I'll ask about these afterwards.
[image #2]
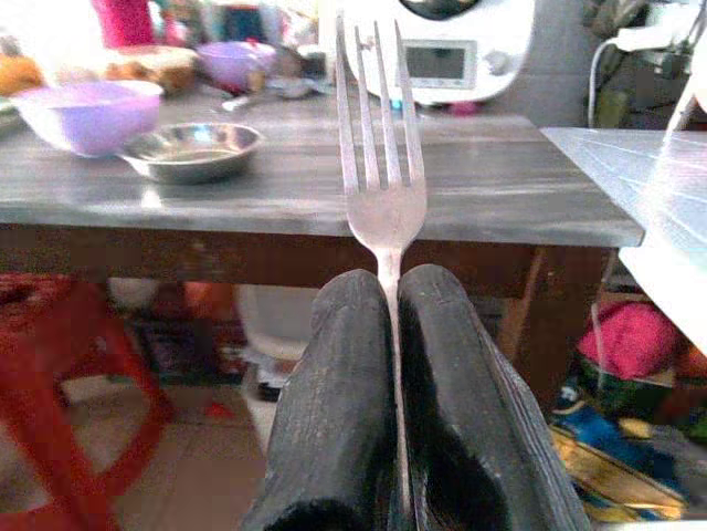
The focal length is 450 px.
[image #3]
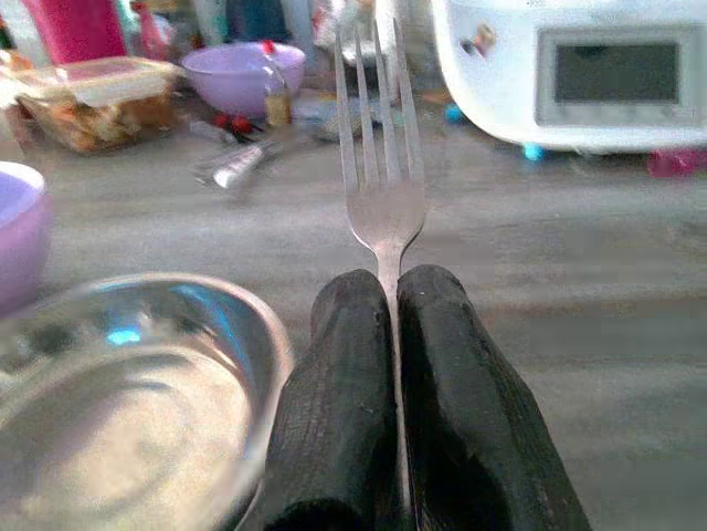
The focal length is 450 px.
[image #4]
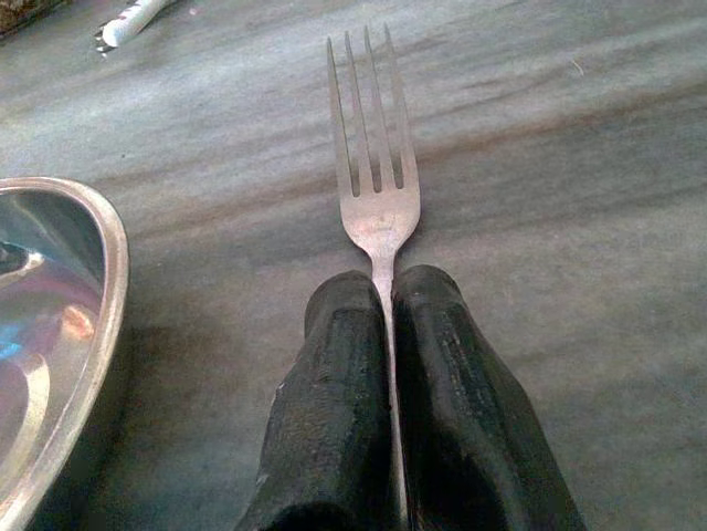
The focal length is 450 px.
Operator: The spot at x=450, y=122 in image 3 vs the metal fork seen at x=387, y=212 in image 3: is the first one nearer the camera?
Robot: No.
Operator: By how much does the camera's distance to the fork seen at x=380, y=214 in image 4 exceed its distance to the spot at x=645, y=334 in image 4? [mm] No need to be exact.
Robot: 38 mm.
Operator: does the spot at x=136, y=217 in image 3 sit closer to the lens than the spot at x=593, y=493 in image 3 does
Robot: No.
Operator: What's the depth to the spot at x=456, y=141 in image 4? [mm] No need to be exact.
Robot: 131 mm.
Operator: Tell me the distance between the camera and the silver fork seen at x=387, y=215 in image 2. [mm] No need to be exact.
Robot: 118 mm.
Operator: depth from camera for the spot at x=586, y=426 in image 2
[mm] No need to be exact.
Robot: 752 mm.
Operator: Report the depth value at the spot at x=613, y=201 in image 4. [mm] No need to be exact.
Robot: 104 mm.
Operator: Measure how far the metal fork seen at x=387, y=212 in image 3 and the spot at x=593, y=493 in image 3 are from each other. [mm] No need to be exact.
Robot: 111 mm.
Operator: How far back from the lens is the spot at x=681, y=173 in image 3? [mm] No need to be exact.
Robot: 337 mm.
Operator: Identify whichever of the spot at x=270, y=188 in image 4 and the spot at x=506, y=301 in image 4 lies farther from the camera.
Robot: The spot at x=270, y=188 in image 4.
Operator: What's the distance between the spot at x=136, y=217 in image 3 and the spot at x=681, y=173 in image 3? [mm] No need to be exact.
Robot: 408 mm.
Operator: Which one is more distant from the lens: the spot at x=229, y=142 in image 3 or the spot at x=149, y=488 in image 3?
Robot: The spot at x=229, y=142 in image 3.
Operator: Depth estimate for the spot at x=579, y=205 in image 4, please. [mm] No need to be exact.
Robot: 106 mm.
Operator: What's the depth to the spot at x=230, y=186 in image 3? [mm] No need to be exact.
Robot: 338 mm.
